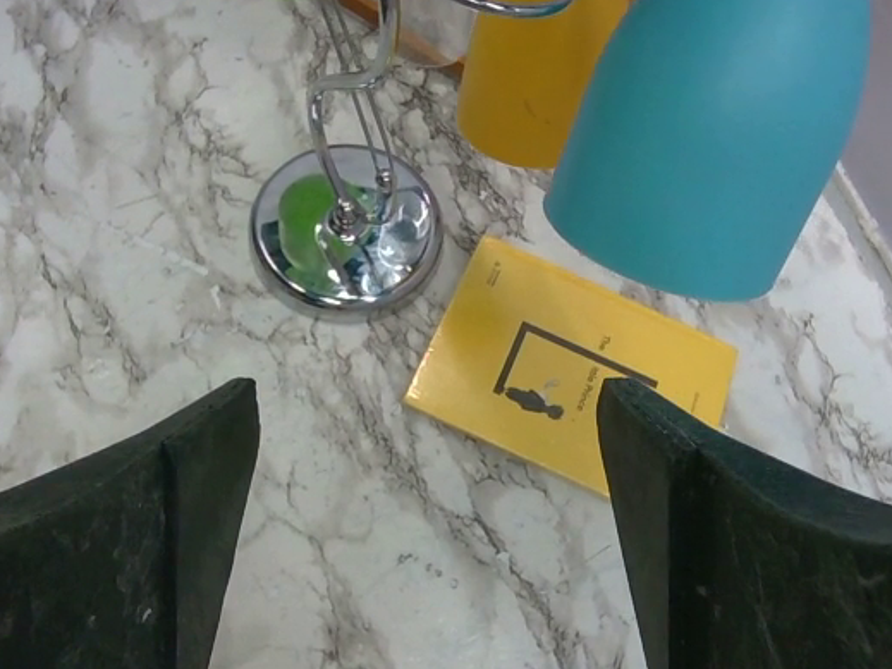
- Measure the gap from the fingertips to the yellow booklet located at column 531, row 337. In m, please. Digits only.
= 0.353
